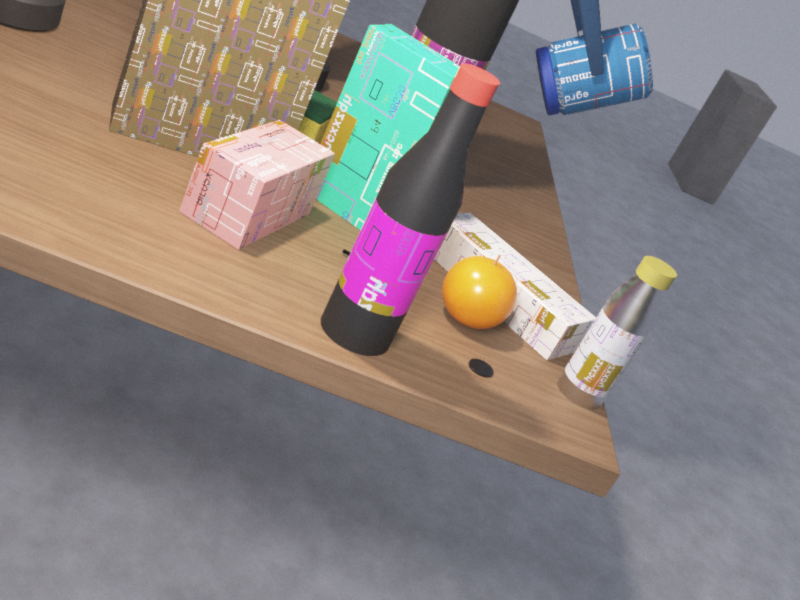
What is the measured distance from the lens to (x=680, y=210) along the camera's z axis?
12.340 feet

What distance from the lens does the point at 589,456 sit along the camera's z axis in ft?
2.591

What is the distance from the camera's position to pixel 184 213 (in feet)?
2.750

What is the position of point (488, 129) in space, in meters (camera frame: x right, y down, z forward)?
(0.123, -0.238, 1.386)

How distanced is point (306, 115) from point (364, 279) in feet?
1.176

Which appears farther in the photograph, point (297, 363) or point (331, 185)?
point (331, 185)

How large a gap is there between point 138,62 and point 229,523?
81.3 centimetres

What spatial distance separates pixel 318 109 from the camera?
41.95 inches

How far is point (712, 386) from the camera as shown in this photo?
258.3 centimetres

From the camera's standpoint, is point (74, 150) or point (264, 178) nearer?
point (264, 178)

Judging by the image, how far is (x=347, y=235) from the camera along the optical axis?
0.935 metres

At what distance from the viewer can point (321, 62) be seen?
910 mm

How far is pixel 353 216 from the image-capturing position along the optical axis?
37.55 inches

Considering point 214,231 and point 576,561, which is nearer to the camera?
point 214,231

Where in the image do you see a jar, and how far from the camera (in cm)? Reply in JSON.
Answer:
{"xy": [603, 89], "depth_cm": 114.6}

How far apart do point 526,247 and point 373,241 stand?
0.391 m

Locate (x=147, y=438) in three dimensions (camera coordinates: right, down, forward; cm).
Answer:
(-39.6, 21.7, 156.0)

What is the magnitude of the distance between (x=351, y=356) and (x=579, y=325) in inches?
9.28

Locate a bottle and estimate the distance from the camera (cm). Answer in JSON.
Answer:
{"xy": [407, 223], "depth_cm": 71.7}
